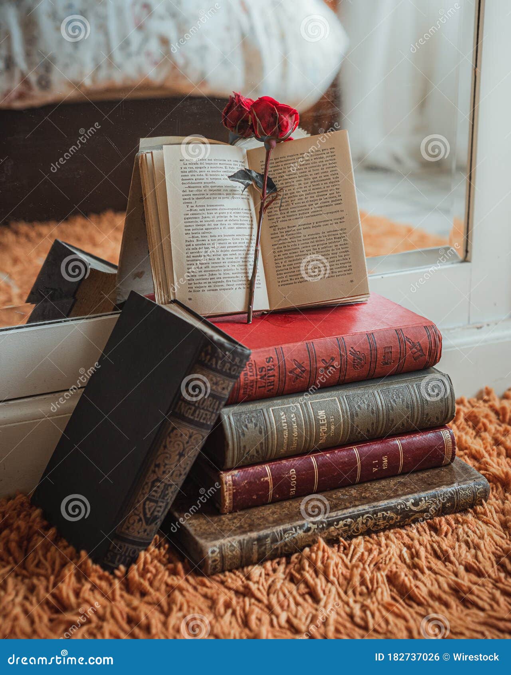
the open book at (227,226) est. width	21.6 centimeters
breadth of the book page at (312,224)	8.9 centimeters
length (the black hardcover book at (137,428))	21.8 centimeters
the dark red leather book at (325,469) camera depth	85.7 centimeters
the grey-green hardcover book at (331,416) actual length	22.1 centimeters
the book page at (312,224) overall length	15.5 centimeters
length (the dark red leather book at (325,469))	22.6 centimeters
